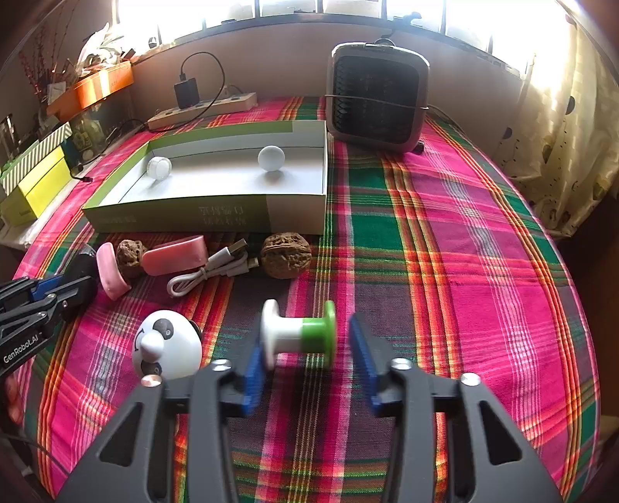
Taking depth into account, what's the distance between the white ribbed cap at (159, 167) and the shallow open green-and-white cardboard box at (217, 217)?
[1] 14 cm [2] 9 cm
-> 1
Of the white ball at (271, 158) and the surface at (254, 202), which sits deeper in the scene?
[1] the surface at (254, 202) [2] the white ball at (271, 158)
-> 2
Determine the distance from the surface at (160, 186) to the white ball at (271, 158).
[1] 13 cm [2] 20 cm
-> 1
How much extra depth does the white ribbed cap at (159, 167) have over the shallow open green-and-white cardboard box at (217, 217)?
[1] 22 cm [2] 11 cm [3] 6 cm [4] 3 cm
-> 3
Do you think the surface at (330, 262) or the surface at (410, 137) is closer to the camera?
[1] the surface at (410, 137) [2] the surface at (330, 262)
-> 2
The surface at (282, 220) — depth?
[1] 3 cm [2] 7 cm [3] 1 cm [4] 16 cm
-> 4
